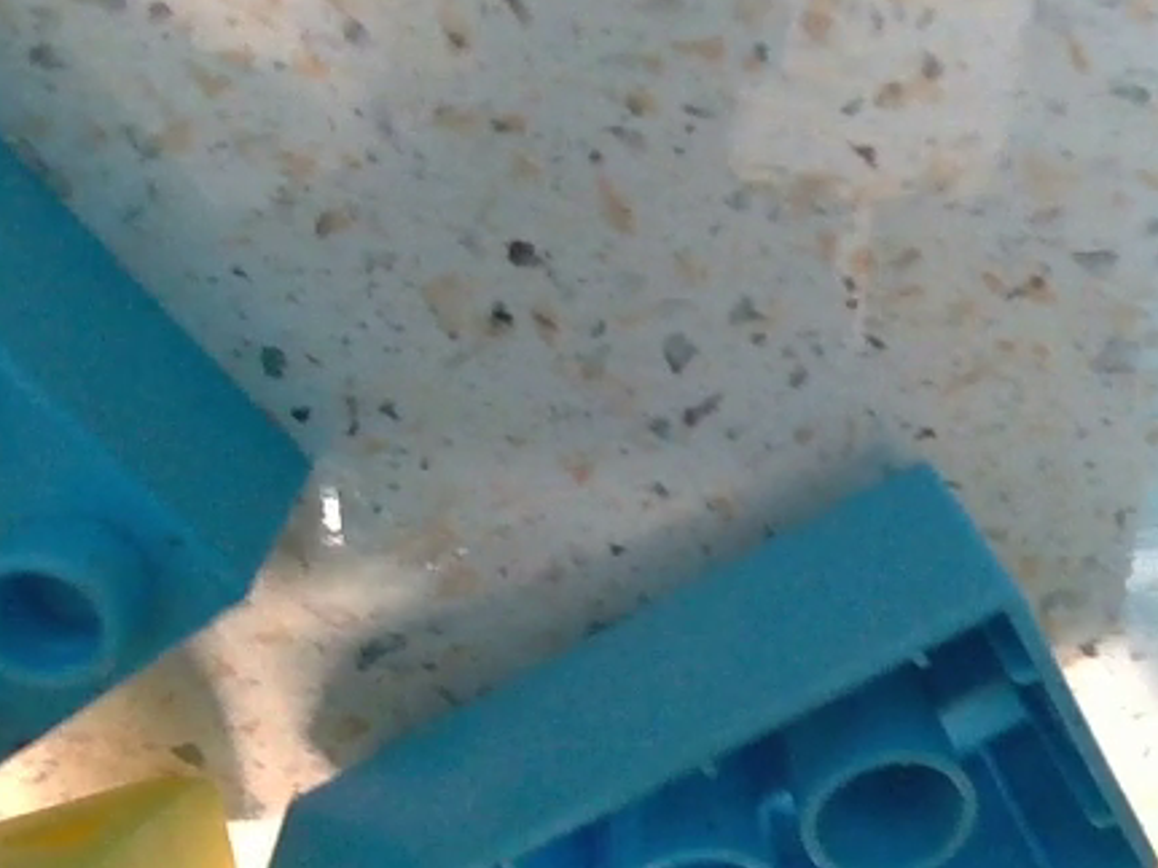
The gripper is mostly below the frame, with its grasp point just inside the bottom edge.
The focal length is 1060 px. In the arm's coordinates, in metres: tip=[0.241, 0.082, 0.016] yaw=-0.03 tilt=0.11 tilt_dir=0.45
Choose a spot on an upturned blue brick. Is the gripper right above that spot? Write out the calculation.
Upturned blue brick: at (702, 831)
Going straight down, the gripper lands at: (694, 828)
Gap right in the image ≈ 0.000 m
Gap up in the image ≈ 0.009 m
Image right, in the arm's axes = (cos(yaw), sin(yaw)) = (cos(-0.03), sin(-0.03)) = (1.000, -0.030)
Image up, in the arm's axes = (-sin(yaw), cos(yaw)) = (0.030, 1.000)
Move = gap right × image right + gap up × image up = 0.000 × (1.000, -0.030) + 0.009 × (0.030, 1.000) = (0.000, 0.009) m
Target = tip + move = (0.241, 0.082) + (0.000, 0.009) = (0.241, 0.091) m
Length of the move = √(0.000² + 0.009²) = 0.009 m
Lined up (within 0.02 m)? 0.009 < 0.02, so yes
